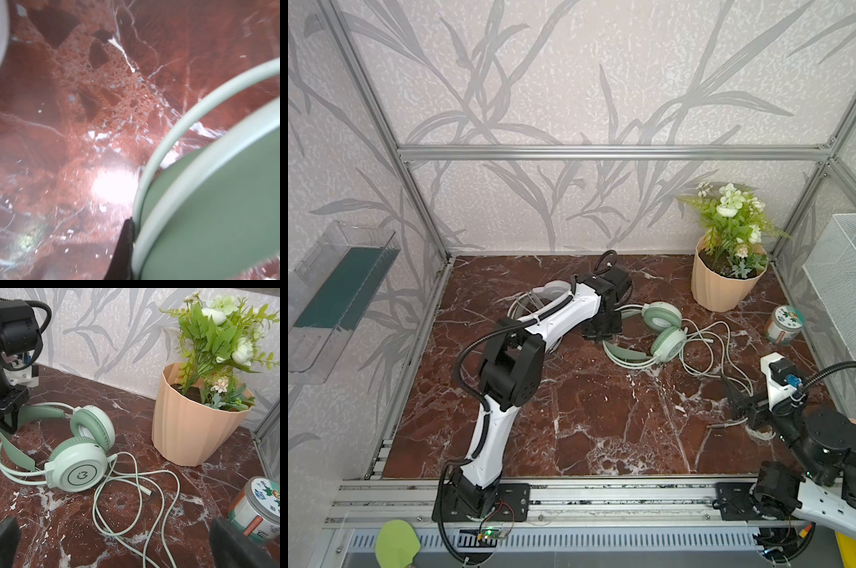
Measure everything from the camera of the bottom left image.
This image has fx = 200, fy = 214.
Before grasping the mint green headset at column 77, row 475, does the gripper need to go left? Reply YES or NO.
YES
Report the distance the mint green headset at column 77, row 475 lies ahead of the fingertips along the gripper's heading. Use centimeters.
about 20.4 cm
